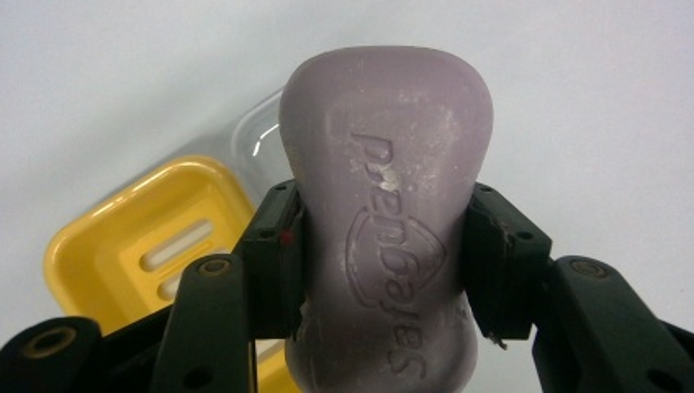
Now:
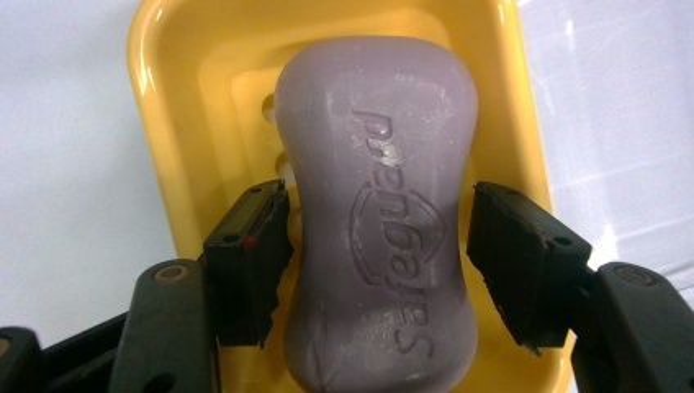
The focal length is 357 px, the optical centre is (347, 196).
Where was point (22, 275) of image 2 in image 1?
out of view
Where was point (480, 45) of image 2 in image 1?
[227, 200]
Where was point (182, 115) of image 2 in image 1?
[86, 295]
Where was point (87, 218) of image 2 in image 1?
hidden
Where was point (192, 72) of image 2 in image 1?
[90, 268]
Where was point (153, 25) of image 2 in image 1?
[55, 264]
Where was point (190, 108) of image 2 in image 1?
[92, 288]
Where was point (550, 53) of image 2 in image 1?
hidden
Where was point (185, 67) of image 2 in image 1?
[84, 269]
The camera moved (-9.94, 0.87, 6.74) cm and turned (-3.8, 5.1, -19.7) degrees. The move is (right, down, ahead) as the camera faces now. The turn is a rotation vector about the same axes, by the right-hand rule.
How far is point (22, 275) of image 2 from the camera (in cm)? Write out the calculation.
Match in image 1: out of view, so can't triangulate
Estimated depth: about 11.0 cm
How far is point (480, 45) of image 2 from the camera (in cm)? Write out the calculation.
Match in image 1: (227, 200)
Lens distortion: small
With the camera's turn undone = (227, 200) rotated by (3.8, -5.1, 19.7) degrees = (200, 129)
Disparity in x = 200 - 480 = -280 px
Pixels from centre = 200 - 347 = -147 px
Depth = (focal length * move right - pixels from centre * move ahead) / disparity = (357 * (-9.94) - (-147) * 6.74) / (-280) = (-3548.58 - (-990.78)) / (-280) = -2557.8 / (-280) = 9.1 cm
